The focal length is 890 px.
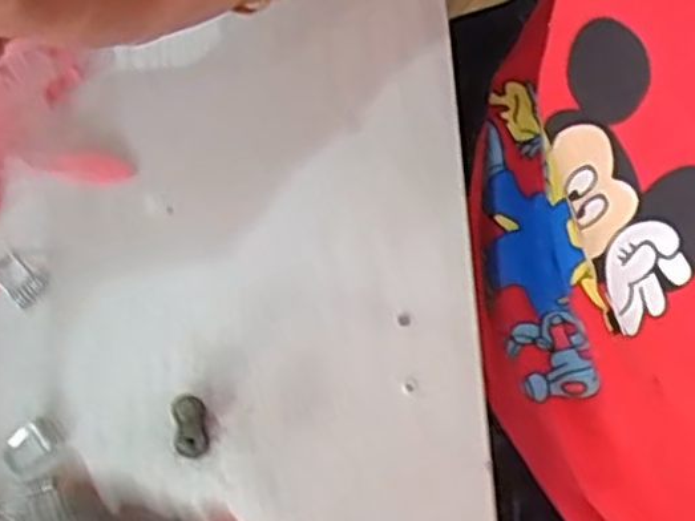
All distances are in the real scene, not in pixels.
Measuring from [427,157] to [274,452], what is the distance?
13.3cm

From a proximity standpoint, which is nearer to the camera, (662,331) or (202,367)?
(662,331)

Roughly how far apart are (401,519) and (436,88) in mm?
174

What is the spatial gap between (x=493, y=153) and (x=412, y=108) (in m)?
0.065

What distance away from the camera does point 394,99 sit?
0.371 metres

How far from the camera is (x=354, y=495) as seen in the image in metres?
0.331

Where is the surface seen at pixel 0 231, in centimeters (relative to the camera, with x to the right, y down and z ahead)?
(-14.3, -1.2, 36.8)

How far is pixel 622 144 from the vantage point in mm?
276

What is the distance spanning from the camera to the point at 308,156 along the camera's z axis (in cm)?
36.7

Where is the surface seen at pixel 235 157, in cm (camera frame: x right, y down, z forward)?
(-4.6, -4.3, 37.0)

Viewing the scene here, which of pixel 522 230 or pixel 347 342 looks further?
pixel 522 230

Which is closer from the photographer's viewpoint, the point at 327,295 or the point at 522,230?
the point at 327,295

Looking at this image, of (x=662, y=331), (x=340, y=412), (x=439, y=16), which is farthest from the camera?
(x=439, y=16)

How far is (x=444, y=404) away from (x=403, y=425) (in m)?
0.018

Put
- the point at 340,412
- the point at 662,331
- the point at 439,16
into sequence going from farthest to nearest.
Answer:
the point at 439,16 > the point at 340,412 > the point at 662,331

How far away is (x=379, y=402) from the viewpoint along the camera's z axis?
1.120ft

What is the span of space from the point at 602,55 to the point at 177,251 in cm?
18.2

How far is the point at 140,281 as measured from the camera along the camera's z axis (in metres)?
0.357

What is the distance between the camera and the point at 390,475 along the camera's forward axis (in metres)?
0.333

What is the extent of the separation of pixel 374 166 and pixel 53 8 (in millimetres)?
142

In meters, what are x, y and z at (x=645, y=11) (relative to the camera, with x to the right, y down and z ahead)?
(0.087, -0.073, 0.257)

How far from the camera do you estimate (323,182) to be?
0.364 m

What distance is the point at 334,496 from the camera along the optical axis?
0.332 m
